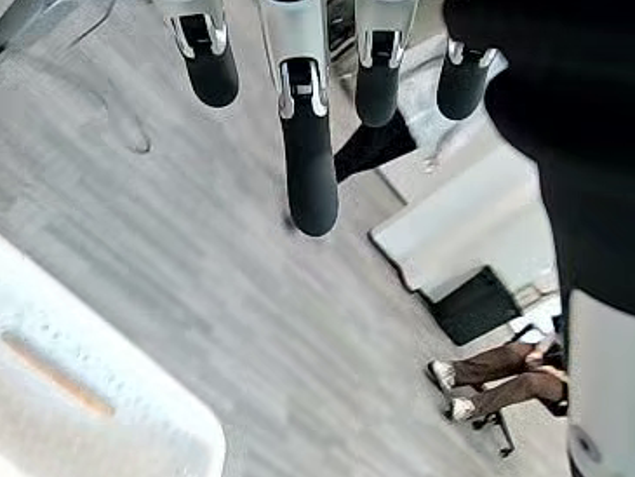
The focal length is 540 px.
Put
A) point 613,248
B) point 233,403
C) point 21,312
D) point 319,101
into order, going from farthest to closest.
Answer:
point 233,403 > point 21,312 > point 319,101 > point 613,248

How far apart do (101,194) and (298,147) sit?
136.7 cm

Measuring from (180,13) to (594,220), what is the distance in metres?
0.117

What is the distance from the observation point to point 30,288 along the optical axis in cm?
37.2

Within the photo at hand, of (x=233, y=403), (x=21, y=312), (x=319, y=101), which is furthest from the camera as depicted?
(x=233, y=403)

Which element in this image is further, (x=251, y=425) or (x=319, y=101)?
(x=251, y=425)

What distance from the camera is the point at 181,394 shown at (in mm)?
430

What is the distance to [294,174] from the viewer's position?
158mm

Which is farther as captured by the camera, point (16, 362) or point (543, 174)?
point (16, 362)

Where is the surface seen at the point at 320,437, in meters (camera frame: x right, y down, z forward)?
(0.015, 0.560, 1.582)

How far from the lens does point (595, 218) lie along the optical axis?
5.9 cm

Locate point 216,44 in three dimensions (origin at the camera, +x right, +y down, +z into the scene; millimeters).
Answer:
(-28, -55, 154)

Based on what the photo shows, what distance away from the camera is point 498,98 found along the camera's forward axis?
0.065 m

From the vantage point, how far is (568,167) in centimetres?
5.7

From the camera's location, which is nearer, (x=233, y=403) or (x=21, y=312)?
(x=21, y=312)

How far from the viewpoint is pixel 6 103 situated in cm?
133.1

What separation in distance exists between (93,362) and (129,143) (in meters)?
1.325

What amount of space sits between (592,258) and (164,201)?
5.281 ft

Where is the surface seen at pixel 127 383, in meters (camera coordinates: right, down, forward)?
(-0.134, 0.103, 0.414)

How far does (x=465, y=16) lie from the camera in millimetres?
61

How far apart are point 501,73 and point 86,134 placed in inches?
62.01

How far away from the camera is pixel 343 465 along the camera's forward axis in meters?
1.595

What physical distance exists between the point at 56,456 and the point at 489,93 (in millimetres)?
445
